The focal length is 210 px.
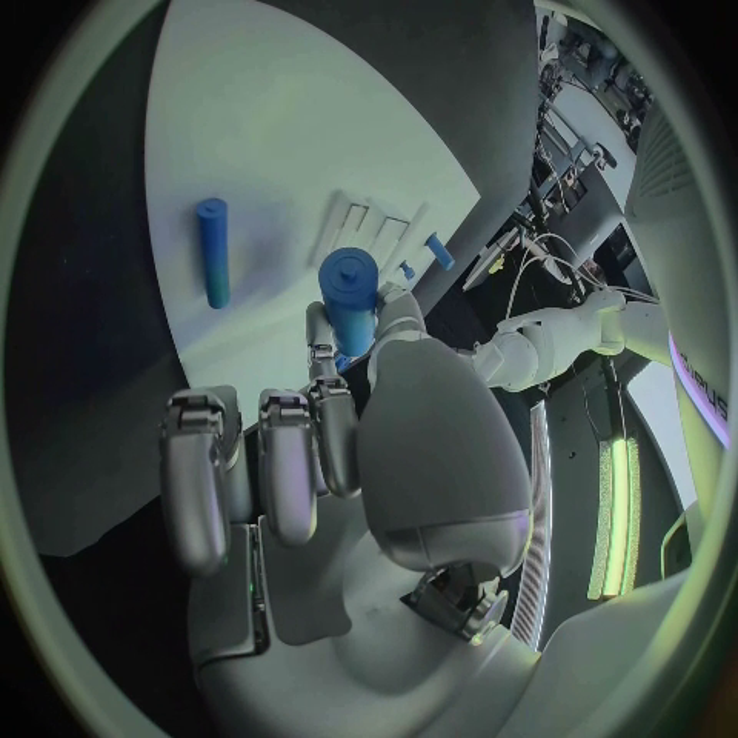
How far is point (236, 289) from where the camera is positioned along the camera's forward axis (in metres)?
0.120

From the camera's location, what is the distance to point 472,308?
2436 millimetres

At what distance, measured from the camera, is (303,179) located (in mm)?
95

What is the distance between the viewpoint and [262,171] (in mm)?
77

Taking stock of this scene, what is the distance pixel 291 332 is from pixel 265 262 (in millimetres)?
95

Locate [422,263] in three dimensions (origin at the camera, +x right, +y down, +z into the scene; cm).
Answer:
(9.4, -13.4, 30.9)

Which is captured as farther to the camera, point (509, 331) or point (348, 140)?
point (509, 331)

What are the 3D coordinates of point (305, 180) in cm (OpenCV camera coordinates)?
(-3.3, -8.5, 9.7)

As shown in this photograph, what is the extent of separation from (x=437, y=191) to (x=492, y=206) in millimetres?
275

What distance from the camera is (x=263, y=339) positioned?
0.185 meters

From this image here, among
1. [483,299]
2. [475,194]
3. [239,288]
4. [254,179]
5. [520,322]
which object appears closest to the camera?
[254,179]

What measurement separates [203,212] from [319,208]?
2.94 inches

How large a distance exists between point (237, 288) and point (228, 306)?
0.046ft

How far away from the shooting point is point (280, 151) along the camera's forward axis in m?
0.075

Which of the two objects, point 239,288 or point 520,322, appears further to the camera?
point 520,322

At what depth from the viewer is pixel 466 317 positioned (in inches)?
90.53

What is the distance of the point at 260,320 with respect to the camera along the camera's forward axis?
0.161 m
